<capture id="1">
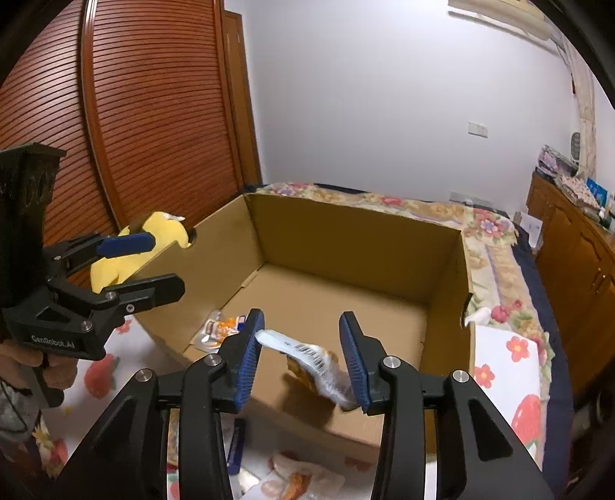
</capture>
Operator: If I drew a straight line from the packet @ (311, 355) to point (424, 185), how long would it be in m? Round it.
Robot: 2.0
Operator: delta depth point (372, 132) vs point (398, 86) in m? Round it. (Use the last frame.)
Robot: 0.3
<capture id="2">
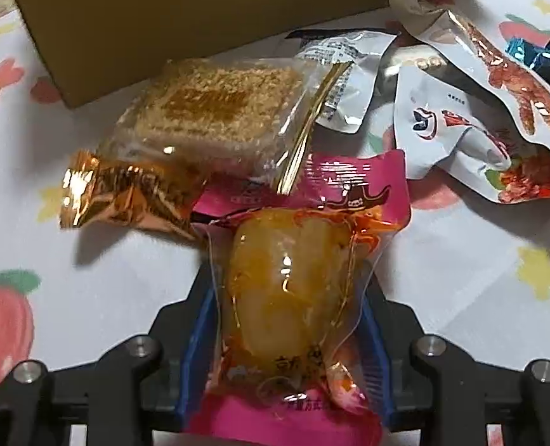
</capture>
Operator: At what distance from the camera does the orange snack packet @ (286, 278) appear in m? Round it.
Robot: 0.1
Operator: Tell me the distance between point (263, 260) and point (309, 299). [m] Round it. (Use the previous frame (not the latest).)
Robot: 0.1
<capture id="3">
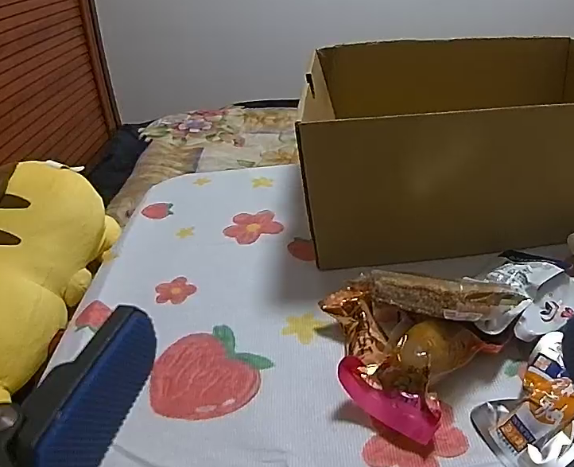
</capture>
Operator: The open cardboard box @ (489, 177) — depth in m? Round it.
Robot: 0.3
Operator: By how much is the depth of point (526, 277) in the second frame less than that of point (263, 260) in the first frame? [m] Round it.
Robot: 0.3
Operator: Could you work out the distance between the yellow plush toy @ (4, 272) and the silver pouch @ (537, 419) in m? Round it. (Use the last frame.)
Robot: 0.6
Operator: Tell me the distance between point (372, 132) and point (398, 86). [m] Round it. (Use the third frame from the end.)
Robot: 0.4
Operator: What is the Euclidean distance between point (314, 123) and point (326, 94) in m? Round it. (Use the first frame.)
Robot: 0.3
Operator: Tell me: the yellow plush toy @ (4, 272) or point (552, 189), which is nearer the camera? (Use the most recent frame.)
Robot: point (552, 189)
